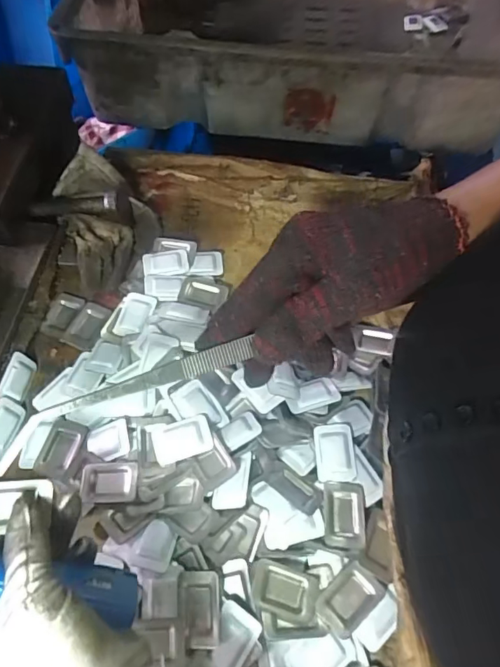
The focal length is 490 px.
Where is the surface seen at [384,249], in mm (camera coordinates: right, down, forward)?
(76, -48, 280)

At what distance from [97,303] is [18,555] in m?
0.225

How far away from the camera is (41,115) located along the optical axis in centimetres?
45.2

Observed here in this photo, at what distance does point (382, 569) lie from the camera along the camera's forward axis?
0.320m

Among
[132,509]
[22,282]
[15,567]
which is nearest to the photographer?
[15,567]

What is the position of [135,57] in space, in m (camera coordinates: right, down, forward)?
(-0.133, -0.321, 0.543)

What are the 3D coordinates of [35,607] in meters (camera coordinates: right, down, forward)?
(-0.094, 0.118, 0.211)

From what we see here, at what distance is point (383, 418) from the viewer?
1.222 ft

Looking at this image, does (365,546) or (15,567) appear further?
(365,546)

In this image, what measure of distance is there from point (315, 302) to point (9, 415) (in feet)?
0.780

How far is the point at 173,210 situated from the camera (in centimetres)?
46.6

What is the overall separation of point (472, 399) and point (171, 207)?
1.067 feet

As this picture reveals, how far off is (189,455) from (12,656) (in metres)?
0.152

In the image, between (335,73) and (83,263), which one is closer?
(83,263)

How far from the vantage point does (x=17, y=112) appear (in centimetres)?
42.8

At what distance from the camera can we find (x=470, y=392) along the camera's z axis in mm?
257

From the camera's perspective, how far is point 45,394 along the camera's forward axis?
1.208 feet

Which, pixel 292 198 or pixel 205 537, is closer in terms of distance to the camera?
pixel 205 537

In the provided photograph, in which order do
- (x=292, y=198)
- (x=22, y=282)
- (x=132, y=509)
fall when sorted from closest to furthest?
(x=132, y=509) → (x=22, y=282) → (x=292, y=198)

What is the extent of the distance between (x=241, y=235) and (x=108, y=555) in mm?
290

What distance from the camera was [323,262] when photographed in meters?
0.284

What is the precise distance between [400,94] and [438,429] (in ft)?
1.566

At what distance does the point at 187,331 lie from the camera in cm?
38.4
